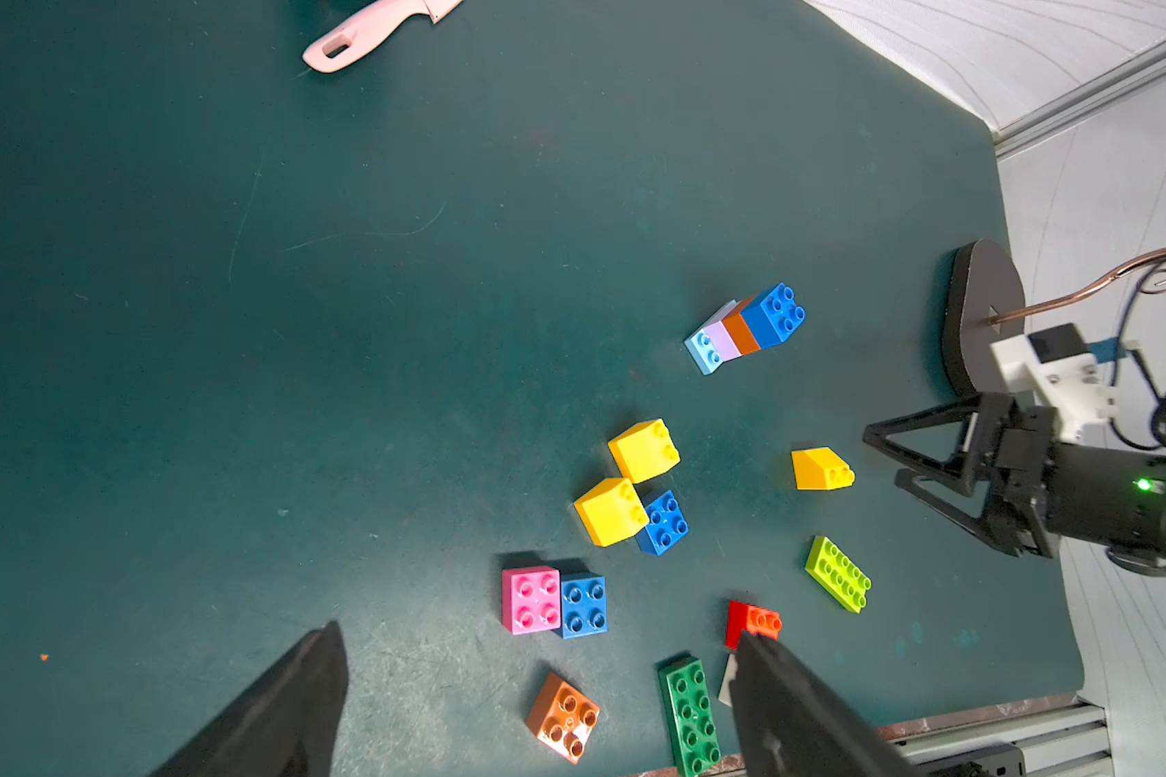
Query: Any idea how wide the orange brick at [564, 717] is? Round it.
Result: 4 cm
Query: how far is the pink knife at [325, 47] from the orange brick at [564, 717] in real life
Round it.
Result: 40 cm
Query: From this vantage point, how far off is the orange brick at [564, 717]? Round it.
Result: 27 cm
